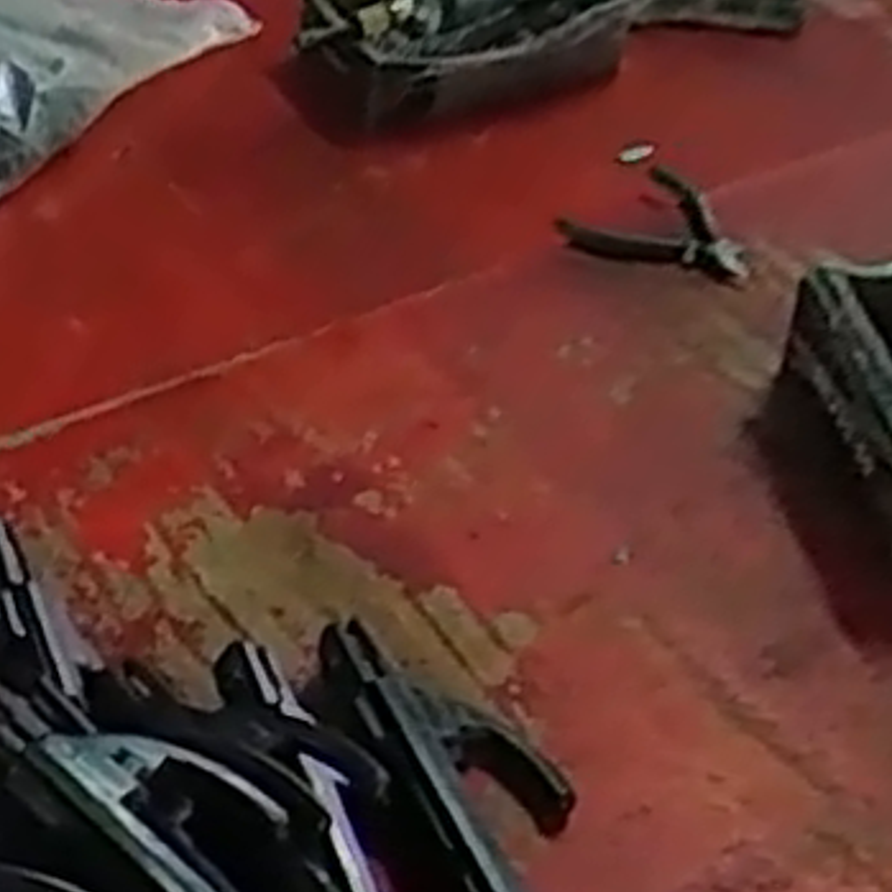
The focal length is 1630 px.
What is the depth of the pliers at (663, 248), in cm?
98.8
